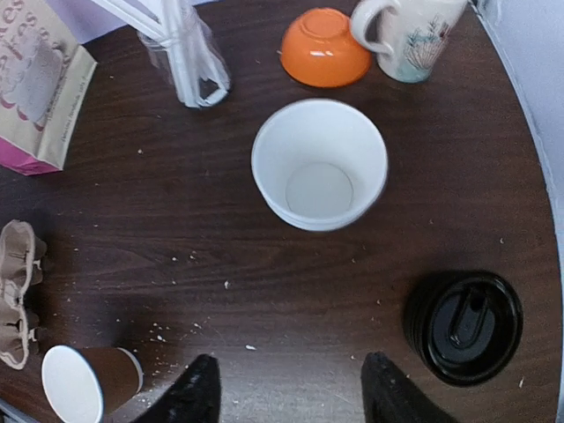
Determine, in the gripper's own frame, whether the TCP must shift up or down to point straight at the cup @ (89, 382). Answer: down
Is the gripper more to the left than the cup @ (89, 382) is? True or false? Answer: False.
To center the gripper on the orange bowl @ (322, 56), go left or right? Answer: right
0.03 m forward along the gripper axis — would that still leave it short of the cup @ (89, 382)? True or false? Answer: True.
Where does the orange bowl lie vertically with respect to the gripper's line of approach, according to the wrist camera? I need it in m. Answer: 0.12 up
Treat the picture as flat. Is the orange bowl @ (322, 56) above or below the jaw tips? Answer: Above.
